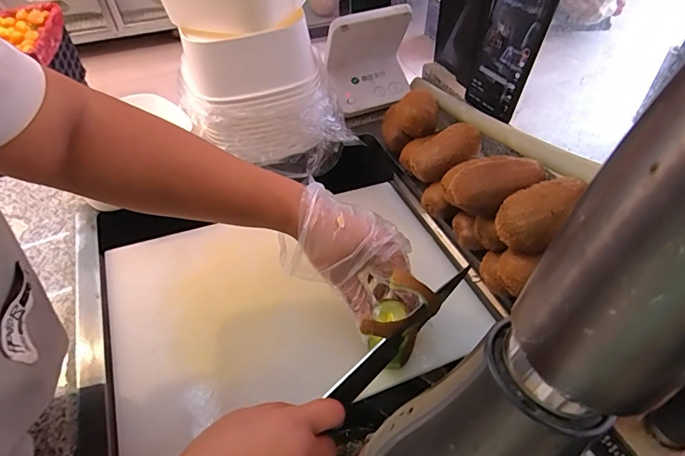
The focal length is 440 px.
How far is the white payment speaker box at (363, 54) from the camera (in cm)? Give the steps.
Opposite edges: (368, 11), (368, 113)
True size ≈ 14.2 cm
Apparent size = 113 − 11 = 102 px
Depth = focal length × true size / apparent size = 440 × 14.2 / 102 = 61.3 cm
